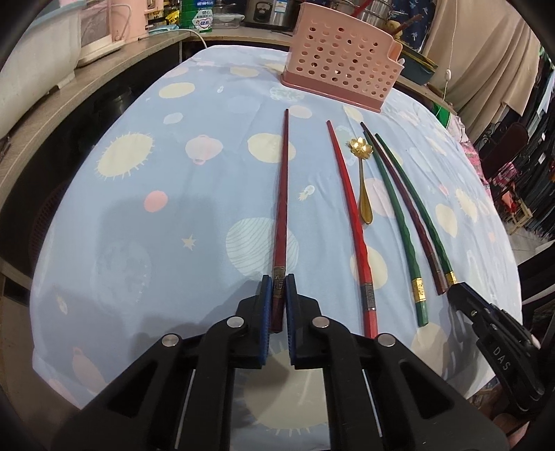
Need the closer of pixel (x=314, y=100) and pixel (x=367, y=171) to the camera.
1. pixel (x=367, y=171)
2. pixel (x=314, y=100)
1. pixel (x=367, y=171)

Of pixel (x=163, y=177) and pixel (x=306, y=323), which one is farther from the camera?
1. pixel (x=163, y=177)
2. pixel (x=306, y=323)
1. pixel (x=163, y=177)

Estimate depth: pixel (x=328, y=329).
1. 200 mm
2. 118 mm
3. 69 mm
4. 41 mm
3. 69 mm

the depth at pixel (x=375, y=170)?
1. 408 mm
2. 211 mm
2. 211 mm

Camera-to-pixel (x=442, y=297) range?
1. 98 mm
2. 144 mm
2. 144 mm

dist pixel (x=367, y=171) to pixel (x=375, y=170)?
13 mm

